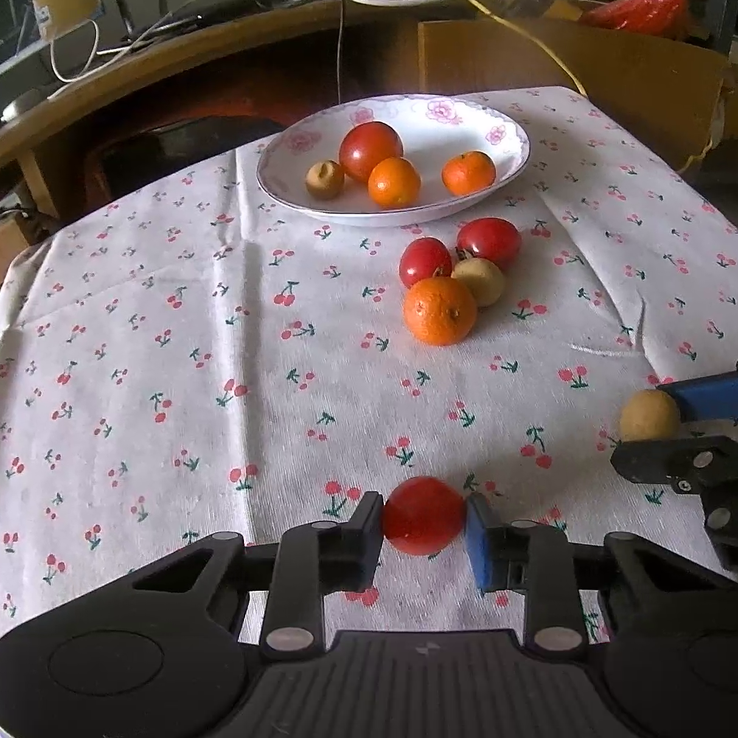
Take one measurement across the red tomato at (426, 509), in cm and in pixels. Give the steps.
Real size: about 2.7 cm
Opposite edges: (409, 554), (439, 479)
Apparent size = sqrt((439 - 409)^2 + (554 - 479)^2) = 81 px
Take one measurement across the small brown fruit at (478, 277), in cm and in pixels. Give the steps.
Real size: about 2.5 cm
Opposite edges: (463, 260), (499, 299)
Apparent size = sqrt((499 - 463)^2 + (299 - 260)^2) = 53 px
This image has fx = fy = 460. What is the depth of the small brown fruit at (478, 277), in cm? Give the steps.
Distance from the camera = focal length * real size / apparent size = 460 * 2.5 / 53 = 21.7 cm
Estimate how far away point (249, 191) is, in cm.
29.7
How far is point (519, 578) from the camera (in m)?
0.10
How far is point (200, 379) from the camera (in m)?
0.21
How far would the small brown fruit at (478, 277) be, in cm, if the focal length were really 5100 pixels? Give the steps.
Distance from the camera = focal length * real size / apparent size = 5100 * 2.5 / 53 = 240.6 cm
